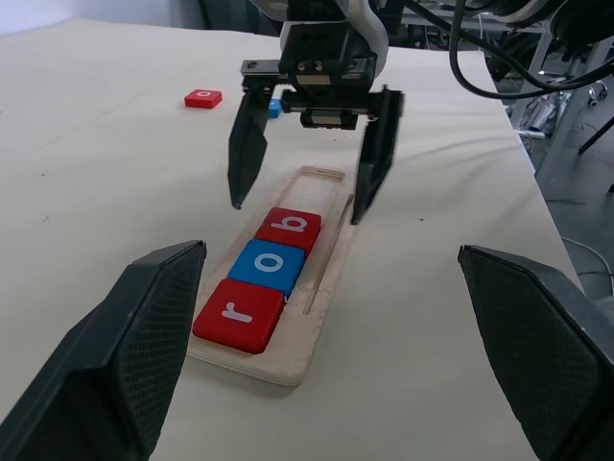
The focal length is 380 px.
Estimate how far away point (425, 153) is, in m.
0.353
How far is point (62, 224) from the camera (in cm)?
24.6
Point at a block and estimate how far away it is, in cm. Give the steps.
Location: (240, 316)
Edge pixels: (205, 304), (274, 325)
Span in the image = √((274 − 205)² + (325 − 304)²) = 72 px
Real span ≈ 3.4 cm
Depth = focal length × real span / span in the image = 380 × 3.4 / 72 = 17.9 cm
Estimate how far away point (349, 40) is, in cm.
18.7
